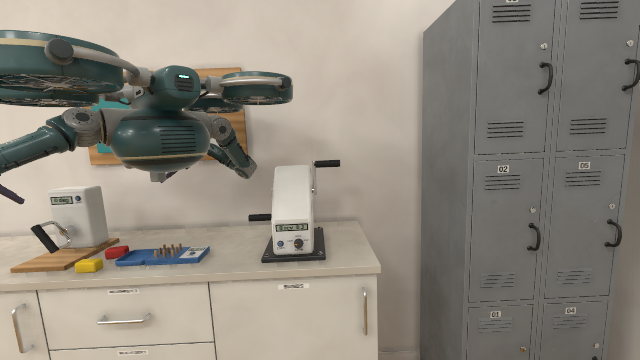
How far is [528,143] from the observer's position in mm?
1019

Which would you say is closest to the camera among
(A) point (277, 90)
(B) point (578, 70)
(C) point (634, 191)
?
(A) point (277, 90)

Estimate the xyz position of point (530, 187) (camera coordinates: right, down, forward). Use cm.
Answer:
(77.7, 2.8, 104.3)

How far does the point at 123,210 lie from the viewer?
1.497 meters

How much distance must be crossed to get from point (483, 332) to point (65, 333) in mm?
1571

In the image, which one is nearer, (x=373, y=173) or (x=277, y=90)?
(x=277, y=90)

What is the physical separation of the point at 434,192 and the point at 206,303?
3.507 feet

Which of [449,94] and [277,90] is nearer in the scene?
[277,90]

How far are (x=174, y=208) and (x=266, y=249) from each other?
688 mm

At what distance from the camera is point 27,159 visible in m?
0.678

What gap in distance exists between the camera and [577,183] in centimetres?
104.3

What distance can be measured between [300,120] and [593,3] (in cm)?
117.3

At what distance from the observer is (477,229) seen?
1.062 meters

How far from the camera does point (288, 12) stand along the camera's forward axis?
137.2 cm

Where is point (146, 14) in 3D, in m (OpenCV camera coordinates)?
(-0.836, -0.797, 1.360)

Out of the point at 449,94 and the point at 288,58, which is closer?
the point at 449,94

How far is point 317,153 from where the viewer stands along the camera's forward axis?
147.3 centimetres

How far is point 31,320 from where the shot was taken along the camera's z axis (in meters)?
1.006

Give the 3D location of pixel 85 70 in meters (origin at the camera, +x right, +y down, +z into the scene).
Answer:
(-0.453, -0.212, 0.546)

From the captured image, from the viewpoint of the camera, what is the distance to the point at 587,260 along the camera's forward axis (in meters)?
1.089

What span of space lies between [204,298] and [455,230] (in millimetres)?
994

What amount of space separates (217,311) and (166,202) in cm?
74.4

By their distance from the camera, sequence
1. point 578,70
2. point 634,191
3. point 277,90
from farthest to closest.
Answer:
1. point 634,191
2. point 578,70
3. point 277,90
